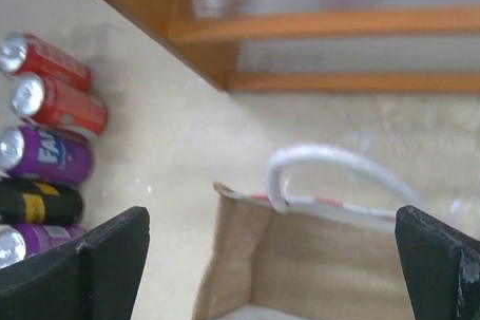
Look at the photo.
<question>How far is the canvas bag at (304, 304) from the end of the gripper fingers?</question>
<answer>About 34.4 cm</answer>
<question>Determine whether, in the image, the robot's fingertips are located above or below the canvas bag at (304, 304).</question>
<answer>Above</answer>
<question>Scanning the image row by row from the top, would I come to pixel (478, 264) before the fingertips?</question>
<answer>No</answer>
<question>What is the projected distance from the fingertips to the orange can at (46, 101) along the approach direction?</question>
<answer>About 28.5 cm</answer>
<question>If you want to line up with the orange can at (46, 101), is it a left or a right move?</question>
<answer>Left</answer>
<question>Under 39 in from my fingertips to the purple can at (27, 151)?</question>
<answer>Yes</answer>
